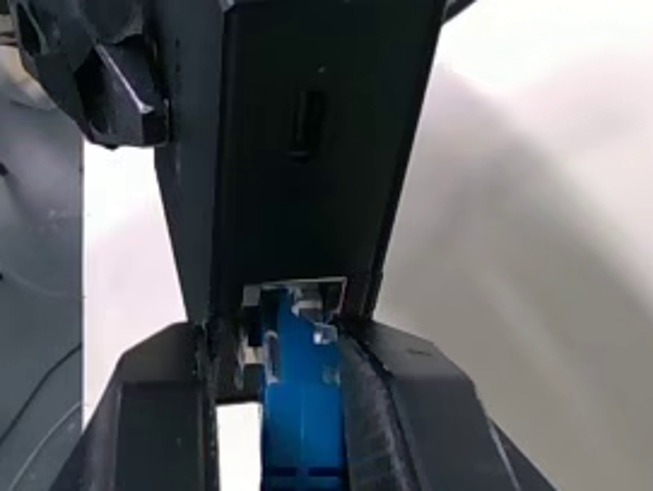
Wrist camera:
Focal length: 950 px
| the spot at 584,419 distance from lens (inches) | 8.7 |
| the spot at 553,253 distance from lens (inches) | 10.2 |
| the spot at 615,193 distance from lens (inches) | 10.4 |
| the spot at 565,405 distance from lens (inches) | 8.9 |
| the spot at 639,251 distance from lens (inches) | 9.8 |
| the spot at 290,217 distance from lens (inches) | 3.6 |
| dist the spot at 639,251 to the spot at 620,444 (inches) | 2.2 |
| the spot at 620,444 depth value (inches) | 8.4 |
